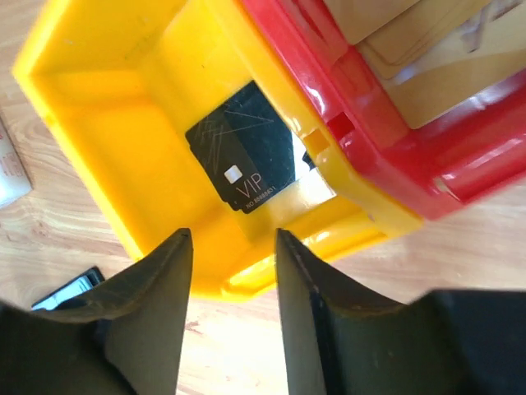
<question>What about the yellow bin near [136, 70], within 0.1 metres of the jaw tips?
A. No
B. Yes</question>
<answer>A. No</answer>
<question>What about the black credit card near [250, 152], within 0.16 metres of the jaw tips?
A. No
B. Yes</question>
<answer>B. Yes</answer>
